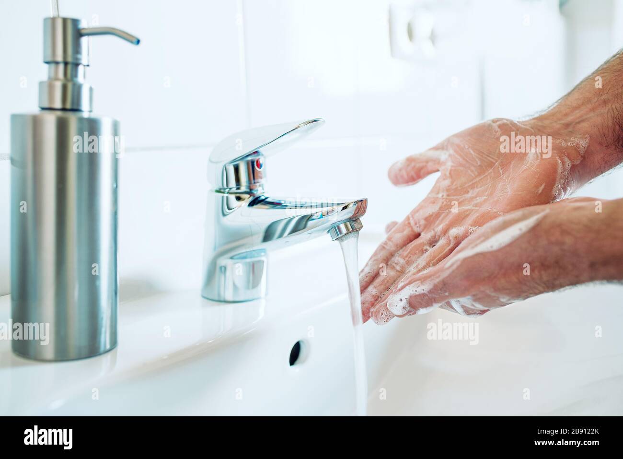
Input: Does the soap dispenser at [65, 209] measure less than 0.03 m from side to side?
Output: No.
Input: How much does the soap dispenser at [65, 209] measure along its longest side? Reply in plain English.
Output: Around 0.183 m, longest side.
Input: Along the viewing direction, how far away is the dispenser nozzle at [110, 32]? Reply in plain English.
Output: The camera is 0.474 m from the dispenser nozzle at [110, 32].
